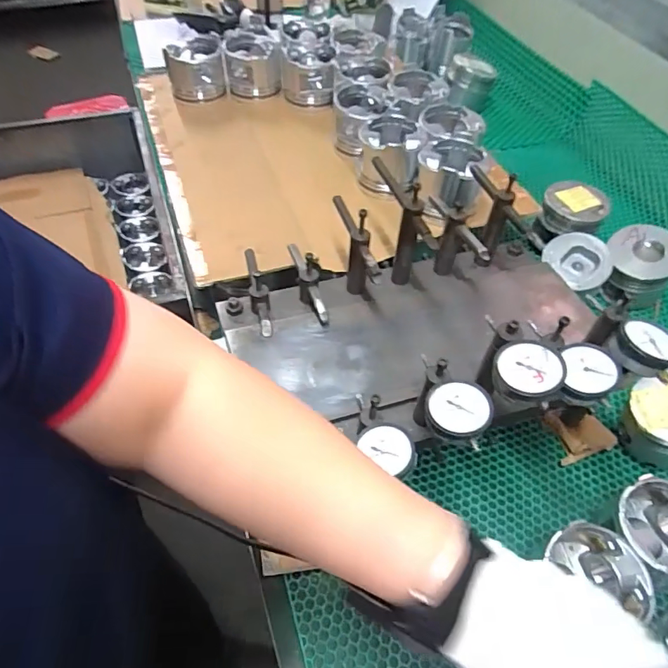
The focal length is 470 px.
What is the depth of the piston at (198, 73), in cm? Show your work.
Endpoints: (196, 35), (196, 103)
Physical span ~ 12.6 cm
Span in the image = 103 - 35 = 68 px
Distance from the camera = focal length * physical span / span in the image = 470 * 12.6 / 68 = 87.1 cm
